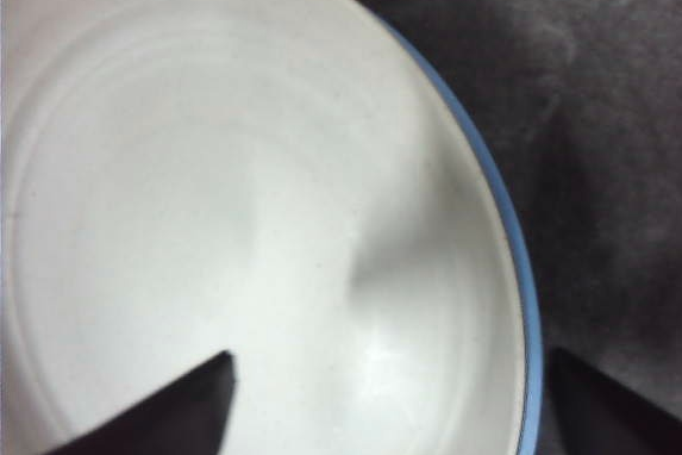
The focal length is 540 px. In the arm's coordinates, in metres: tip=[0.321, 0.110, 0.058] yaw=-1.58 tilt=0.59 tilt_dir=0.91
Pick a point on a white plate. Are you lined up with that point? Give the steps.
White plate: at (239, 173)
Going straight down, the gripper lands at: (437, 344)
Error right in the picture ≈ -0.065 m
Error up in the picture ≈ 0.048 m
Picture right, in the arm's axes = (cos(yaw), sin(yaw)) = (cos(-1.58), sin(-1.58)) = (-0.009, -1.000)
Picture up, in the arm's axes = (-sin(yaw), cos(yaw)) = (1.000, -0.009)
Move = error right × picture right + error up × picture up = -0.065 × (-0.009, -1.000) + 0.048 × (1.000, -0.009) = (0.049, 0.065) m
New position = tip + move = (0.321, 0.110) + (0.049, 0.065) = (0.370, 0.175) m
Length of the move = √(0.049² + 0.065²) = 0.081 m
Lined up (within 0.02 m)? 0.081 ≥ 0.02, so no
